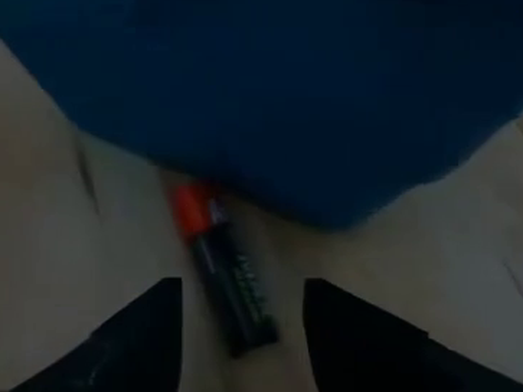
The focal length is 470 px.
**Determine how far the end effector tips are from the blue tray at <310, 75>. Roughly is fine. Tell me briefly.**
The blue tray at <310, 75> sits 5 cm from the gripper's fingertips.

